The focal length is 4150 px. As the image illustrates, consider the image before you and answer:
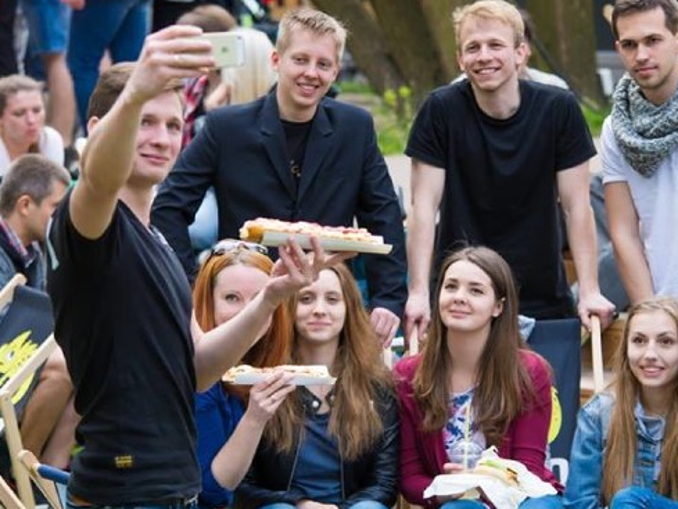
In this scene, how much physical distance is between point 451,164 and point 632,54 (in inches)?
34.1

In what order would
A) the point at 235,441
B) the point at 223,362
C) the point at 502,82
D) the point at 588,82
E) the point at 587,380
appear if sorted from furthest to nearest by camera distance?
the point at 588,82
the point at 587,380
the point at 502,82
the point at 235,441
the point at 223,362

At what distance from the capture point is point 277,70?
13.0 m

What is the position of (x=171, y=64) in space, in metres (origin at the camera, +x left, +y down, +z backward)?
(0.28, -0.31, -6.84)

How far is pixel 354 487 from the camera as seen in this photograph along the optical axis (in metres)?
12.1

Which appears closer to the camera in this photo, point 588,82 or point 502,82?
point 502,82

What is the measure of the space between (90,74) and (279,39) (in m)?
8.51

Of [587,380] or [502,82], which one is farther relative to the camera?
[587,380]

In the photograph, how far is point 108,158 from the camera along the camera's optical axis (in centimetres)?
711

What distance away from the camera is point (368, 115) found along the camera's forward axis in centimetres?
1311

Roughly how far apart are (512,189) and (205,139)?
1028 millimetres

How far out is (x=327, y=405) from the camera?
12.1m

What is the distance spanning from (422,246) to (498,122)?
0.47m

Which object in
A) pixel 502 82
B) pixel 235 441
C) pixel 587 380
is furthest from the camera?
pixel 587 380

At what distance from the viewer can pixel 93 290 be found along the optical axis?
25.4 feet

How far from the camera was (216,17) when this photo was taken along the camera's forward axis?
57.9ft

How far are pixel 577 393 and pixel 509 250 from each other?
0.56 m

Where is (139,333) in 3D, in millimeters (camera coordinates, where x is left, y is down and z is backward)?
(379, 150, -7895)

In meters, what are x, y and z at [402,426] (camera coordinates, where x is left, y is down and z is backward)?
(-0.19, 0.51, -12.21)

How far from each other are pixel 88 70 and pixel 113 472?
13.3m

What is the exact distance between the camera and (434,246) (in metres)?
13.8

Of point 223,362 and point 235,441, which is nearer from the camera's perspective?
point 223,362

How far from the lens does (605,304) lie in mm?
13391
